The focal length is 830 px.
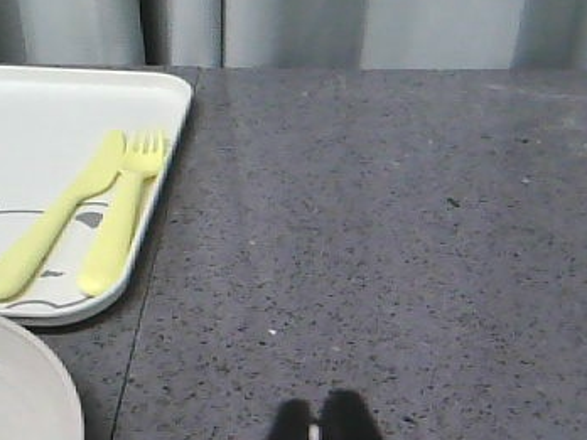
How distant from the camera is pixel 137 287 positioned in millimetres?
419

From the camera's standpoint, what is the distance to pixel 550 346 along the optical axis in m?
0.39

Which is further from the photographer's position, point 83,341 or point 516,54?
point 516,54

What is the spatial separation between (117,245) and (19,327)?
86 mm

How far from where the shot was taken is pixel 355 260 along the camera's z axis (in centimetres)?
43.9

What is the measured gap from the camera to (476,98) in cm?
60.0

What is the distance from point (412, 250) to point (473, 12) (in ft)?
0.87

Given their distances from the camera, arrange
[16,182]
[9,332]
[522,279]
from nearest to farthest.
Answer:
[9,332] < [522,279] < [16,182]

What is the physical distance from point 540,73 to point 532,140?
109mm

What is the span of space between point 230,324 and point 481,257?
0.466 feet

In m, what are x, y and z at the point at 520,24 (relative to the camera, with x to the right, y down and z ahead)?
(0.173, -0.149, 0.633)

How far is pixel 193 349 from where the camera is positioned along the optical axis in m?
0.38

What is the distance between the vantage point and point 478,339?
389mm

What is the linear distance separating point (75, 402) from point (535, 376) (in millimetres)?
198

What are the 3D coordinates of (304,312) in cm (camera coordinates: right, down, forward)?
(0.5, 4.5, 40.4)

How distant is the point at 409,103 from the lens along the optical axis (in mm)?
594

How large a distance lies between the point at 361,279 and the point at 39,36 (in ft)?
1.21

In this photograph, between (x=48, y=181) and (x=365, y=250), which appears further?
(x=48, y=181)

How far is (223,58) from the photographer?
65.4 cm

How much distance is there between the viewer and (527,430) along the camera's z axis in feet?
1.13

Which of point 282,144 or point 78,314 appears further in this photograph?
point 282,144

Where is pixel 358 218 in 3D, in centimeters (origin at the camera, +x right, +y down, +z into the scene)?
(3.7, -0.1, 47.2)

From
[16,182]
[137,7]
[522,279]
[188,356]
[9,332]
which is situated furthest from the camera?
[137,7]
